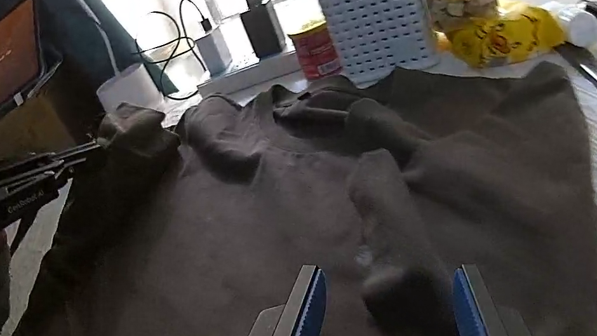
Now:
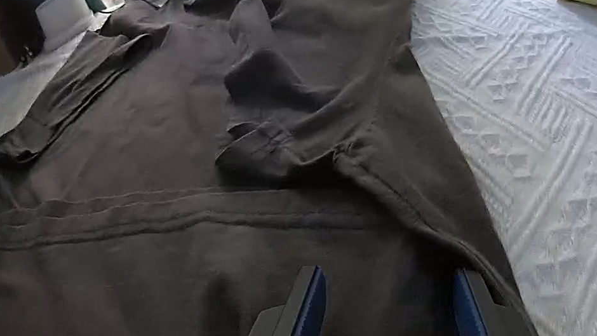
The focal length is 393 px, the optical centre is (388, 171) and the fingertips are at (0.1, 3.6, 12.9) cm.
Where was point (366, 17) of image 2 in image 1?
[542, 204]
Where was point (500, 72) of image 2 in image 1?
out of view
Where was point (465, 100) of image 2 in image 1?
out of view
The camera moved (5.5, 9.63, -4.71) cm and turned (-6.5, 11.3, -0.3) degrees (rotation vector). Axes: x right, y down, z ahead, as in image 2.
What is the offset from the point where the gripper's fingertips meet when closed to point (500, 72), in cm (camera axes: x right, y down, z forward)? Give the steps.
Match in image 1: out of view, so can't triangulate
Depth ≈ 21.1 cm
Right of the camera ≈ 6.3 cm
Down from the camera ≈ -5.6 cm
From the fingertips = (right, down, depth) - fingertips = (6.3, -5.6, 21.1) - (0.1, 3.6, 12.9) = (6.2, -9.2, 8.2) cm
Between the fingers? no
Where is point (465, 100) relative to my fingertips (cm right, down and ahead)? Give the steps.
Match in image 1: out of view, so can't triangulate
Depth ≈ 19.9 cm
Right of the camera = (x - centre x) · depth / focal length = (465 - 388) · 19.9 / 393 = 3.9 cm
Down from the camera = (y - centre y) · depth / focal length = (100 - 171) · 19.9 / 393 = -3.6 cm
From the fingertips = (right, down, depth) - fingertips = (3.9, -3.6, 19.9) - (0.1, 3.6, 12.9) = (3.8, -7.2, 7.0) cm
Between the fingers? no
